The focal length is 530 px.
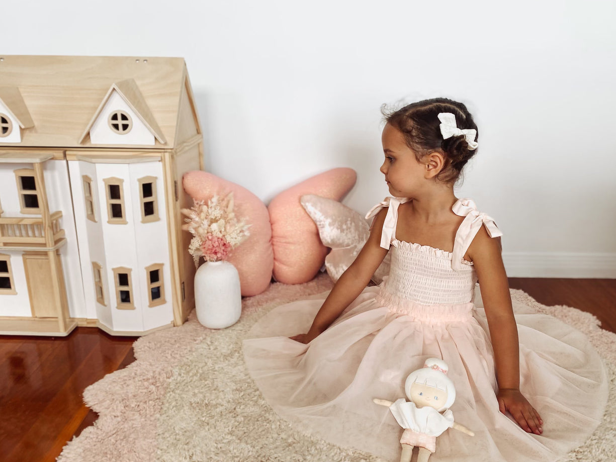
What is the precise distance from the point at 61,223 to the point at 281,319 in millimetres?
733

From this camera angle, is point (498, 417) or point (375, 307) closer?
point (498, 417)

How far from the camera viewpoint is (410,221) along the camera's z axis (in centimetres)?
139

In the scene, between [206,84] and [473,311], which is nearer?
[473,311]

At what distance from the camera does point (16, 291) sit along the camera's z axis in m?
1.65

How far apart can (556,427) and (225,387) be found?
0.79m

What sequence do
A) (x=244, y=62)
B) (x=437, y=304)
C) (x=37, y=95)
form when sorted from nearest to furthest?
1. (x=437, y=304)
2. (x=37, y=95)
3. (x=244, y=62)

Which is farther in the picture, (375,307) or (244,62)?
(244,62)

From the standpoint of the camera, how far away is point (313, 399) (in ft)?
4.11

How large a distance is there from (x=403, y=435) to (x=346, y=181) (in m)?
1.10

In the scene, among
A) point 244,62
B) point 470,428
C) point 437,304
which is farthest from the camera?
point 244,62

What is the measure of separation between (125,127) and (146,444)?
0.89 metres

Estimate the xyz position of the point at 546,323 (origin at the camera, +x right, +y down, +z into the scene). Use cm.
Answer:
(73, 28, 161)

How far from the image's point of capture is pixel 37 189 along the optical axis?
150 cm

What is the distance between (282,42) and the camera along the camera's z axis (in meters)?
1.94

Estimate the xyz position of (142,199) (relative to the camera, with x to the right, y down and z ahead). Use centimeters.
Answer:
(-48, -9, 153)

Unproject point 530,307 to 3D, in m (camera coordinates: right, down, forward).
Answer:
(0.77, 0.26, 1.81)

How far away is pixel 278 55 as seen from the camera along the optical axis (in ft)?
6.39

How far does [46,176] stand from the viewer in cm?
156

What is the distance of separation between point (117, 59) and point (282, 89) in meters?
0.61

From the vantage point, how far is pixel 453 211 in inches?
51.3

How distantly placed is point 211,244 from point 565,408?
3.40 ft

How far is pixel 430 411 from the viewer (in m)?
1.07
